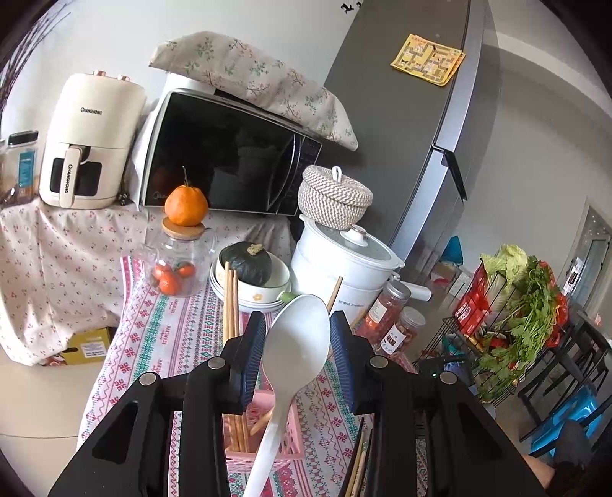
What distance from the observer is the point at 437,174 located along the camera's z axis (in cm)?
58.5

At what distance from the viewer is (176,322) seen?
1.148ft

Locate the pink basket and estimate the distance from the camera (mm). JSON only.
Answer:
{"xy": [295, 447], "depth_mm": 164}

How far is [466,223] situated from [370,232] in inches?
93.07

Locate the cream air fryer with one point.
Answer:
(92, 142)

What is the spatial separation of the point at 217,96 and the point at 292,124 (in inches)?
8.86

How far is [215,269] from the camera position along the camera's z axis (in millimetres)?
441

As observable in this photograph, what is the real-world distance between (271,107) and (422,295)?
2.131 ft

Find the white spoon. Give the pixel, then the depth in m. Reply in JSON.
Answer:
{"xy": [297, 352], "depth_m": 0.123}

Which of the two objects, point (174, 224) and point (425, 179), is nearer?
point (174, 224)

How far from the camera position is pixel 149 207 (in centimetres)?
44.8

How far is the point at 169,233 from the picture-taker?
367 millimetres

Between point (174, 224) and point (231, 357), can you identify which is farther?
point (174, 224)

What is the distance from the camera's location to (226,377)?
7.4cm

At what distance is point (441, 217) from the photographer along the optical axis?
797 millimetres

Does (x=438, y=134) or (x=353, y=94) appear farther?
(x=353, y=94)

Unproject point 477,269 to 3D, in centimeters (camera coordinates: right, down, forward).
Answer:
(46.8, 3.1, 48.3)

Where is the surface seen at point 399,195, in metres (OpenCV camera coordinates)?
(0.318, -0.200, 0.681)

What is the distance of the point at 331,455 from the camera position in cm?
23.6
